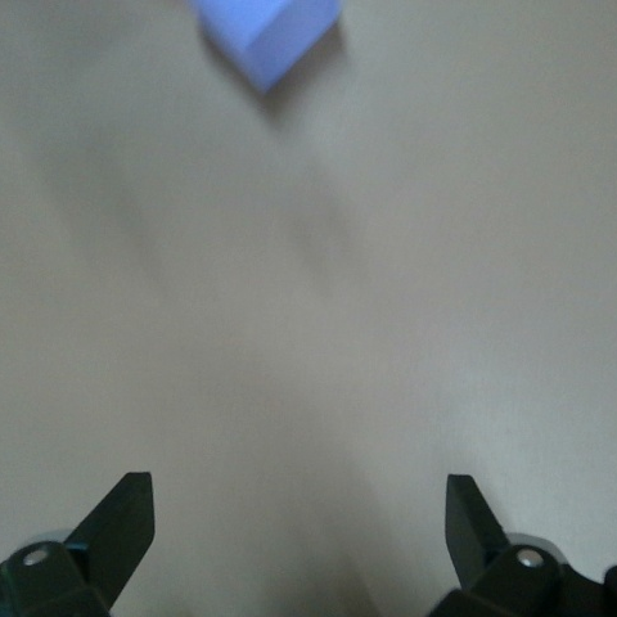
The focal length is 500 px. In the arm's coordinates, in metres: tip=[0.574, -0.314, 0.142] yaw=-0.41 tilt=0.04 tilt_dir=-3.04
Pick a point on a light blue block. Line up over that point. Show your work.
Light blue block: pixel (262, 35)
Where the gripper would land: (322, 388)
Gap right in the image ≈ -0.022 m
Gap up in the image ≈ 0.186 m
Image right, in the arm's axes = (cos(yaw), sin(yaw)) = (cos(-0.41), sin(-0.41)) = (0.917, -0.399)
Image up, in the arm's axes = (-sin(yaw), cos(yaw)) = (0.399, 0.917)
Move = gap right · image right + gap up · image up = -0.022 · (0.917, -0.399) + 0.186 · (0.399, 0.917) = (0.054, 0.179) m
New position = tip + move = (0.574, -0.314) + (0.054, 0.179) = (0.628, -0.135) m
Length of the move = √(0.054² + 0.179²) = 0.187 m
Lined up already (within 0.02 m)? 0.187 ≥ 0.02, so no
